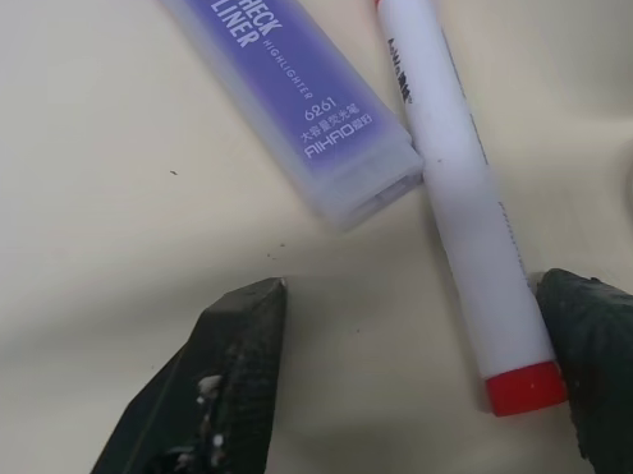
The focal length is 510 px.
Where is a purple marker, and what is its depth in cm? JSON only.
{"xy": [339, 143], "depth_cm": 10.2}
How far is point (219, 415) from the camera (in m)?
0.064
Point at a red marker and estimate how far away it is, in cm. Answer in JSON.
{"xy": [500, 311], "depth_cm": 9.4}
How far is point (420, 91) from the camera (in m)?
0.109
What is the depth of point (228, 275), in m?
0.108
